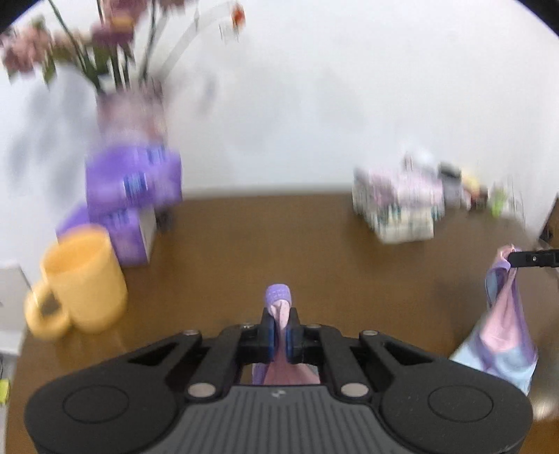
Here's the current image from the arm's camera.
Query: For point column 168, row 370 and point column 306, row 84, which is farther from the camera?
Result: point column 306, row 84
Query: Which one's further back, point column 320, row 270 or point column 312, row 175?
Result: point column 312, row 175
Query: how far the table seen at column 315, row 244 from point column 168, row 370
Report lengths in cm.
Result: 36.1 centimeters
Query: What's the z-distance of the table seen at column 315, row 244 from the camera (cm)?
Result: 41.2 centimeters
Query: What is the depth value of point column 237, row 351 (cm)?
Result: 8.3 centimeters
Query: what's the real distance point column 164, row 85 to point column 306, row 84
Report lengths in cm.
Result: 29.4 centimeters
